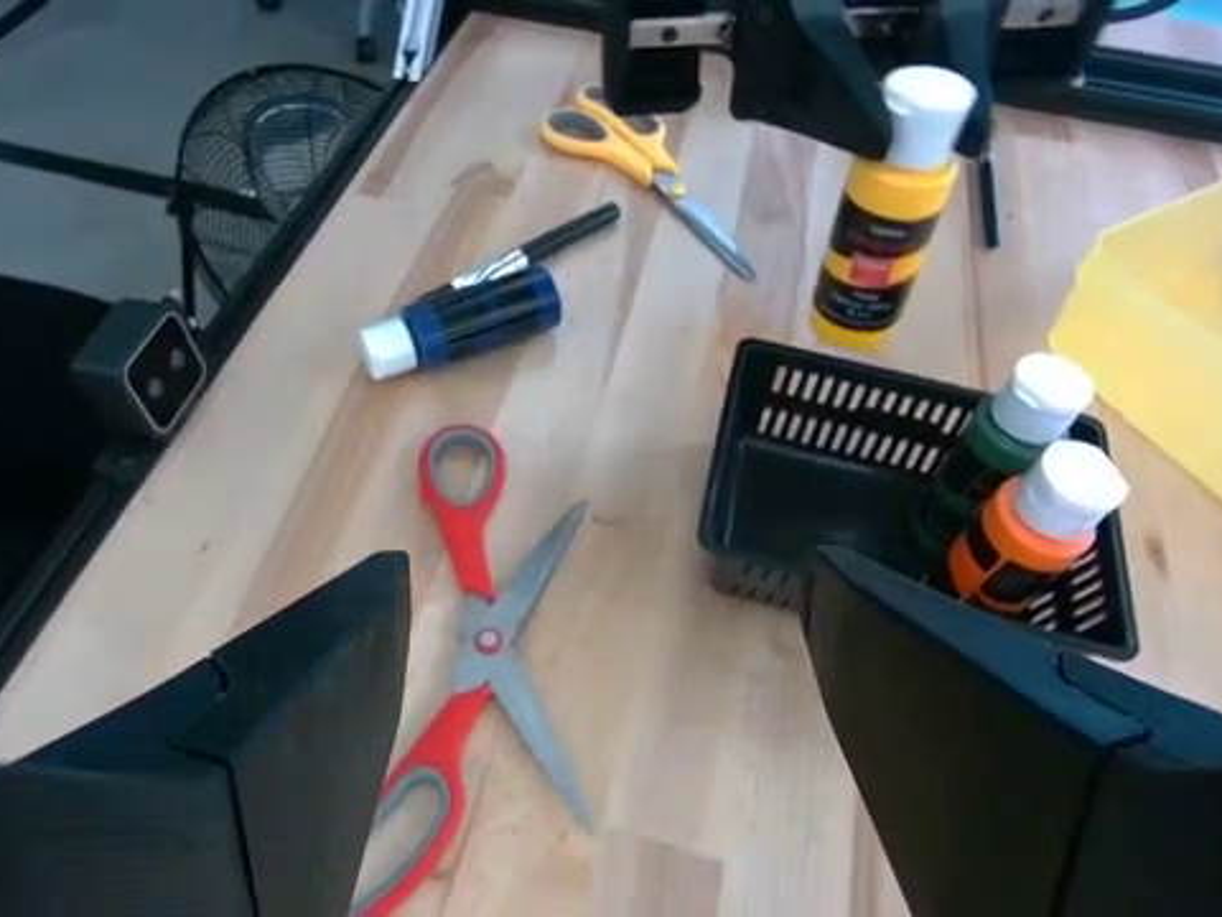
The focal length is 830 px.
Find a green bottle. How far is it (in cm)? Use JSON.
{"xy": [1004, 426], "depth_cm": 29.9}
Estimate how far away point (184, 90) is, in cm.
206.1
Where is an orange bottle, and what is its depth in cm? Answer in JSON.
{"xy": [1032, 520], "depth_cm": 27.6}
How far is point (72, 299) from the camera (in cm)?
66.8
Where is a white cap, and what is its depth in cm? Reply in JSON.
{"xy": [927, 110], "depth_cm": 24.7}
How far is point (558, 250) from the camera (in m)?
0.467
